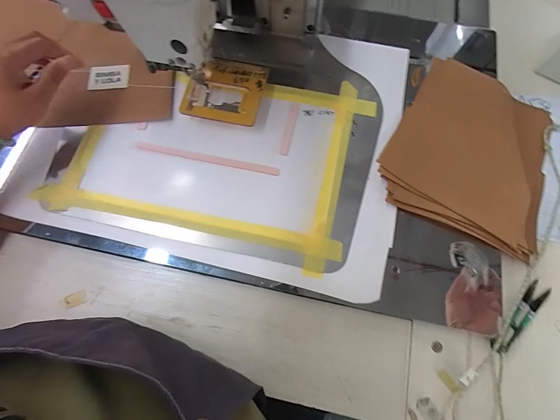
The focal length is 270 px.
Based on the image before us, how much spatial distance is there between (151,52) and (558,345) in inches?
22.77

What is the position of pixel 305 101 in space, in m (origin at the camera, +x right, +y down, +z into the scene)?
(0.037, -0.157, 0.397)

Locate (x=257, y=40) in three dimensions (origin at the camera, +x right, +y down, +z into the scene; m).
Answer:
(-0.032, -0.243, 0.392)

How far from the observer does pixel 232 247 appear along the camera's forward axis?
33.5 cm

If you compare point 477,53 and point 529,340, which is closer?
point 529,340

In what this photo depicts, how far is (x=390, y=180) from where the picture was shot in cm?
34.8

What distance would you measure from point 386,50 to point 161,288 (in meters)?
0.470

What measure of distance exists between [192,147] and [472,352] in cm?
42.1

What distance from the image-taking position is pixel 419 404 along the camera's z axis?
0.980 ft

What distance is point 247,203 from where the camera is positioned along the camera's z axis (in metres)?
0.407

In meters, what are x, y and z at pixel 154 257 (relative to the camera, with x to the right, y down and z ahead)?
(-0.156, 0.059, 0.337)

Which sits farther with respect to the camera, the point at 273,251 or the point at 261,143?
the point at 261,143

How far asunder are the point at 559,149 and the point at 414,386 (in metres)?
0.376

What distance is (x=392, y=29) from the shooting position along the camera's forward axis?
0.415 metres

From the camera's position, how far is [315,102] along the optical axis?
39.5cm

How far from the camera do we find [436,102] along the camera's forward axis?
394 millimetres

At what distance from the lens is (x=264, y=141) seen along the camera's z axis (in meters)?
0.367

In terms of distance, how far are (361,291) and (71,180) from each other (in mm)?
392

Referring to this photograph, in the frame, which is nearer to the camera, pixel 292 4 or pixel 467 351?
pixel 467 351

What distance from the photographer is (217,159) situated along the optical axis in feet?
1.212

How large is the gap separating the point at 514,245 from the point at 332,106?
0.938ft
